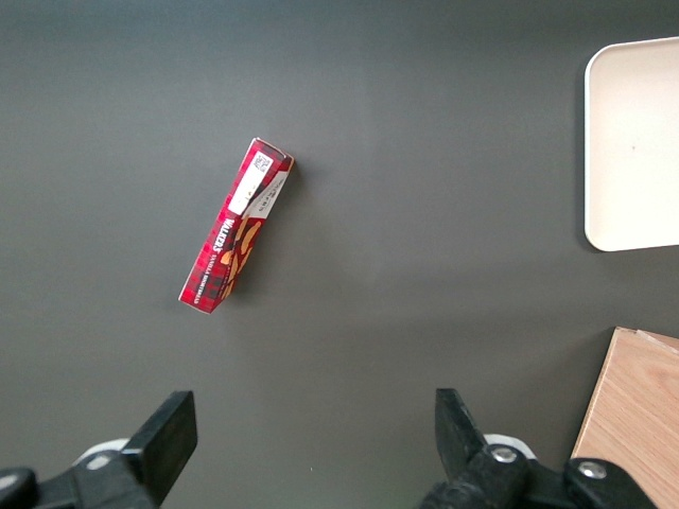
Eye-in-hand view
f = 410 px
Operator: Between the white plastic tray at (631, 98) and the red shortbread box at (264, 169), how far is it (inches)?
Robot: 19.2
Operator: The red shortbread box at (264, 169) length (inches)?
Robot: 8.5
